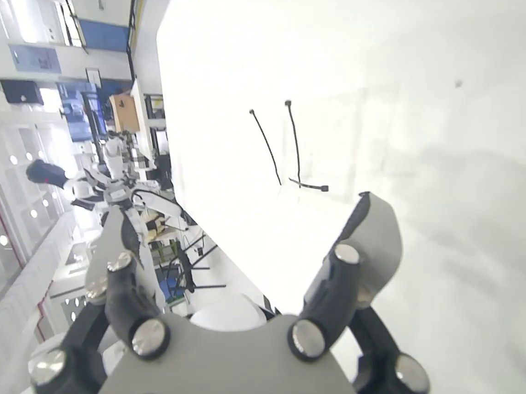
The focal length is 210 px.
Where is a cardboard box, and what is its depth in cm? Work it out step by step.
Location: (123, 104)
Endpoints: (121, 94), (128, 131)
Apparent size = √((128 − 121)² + (131 − 94)²) = 38 px
True size ≈ 33.6 cm
Distance from the camera = focal length × true size ÷ apparent size = 210 × 33.6 ÷ 38 = 185.7 cm
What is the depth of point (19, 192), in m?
4.142
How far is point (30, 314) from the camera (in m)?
3.519
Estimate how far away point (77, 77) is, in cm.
392.5
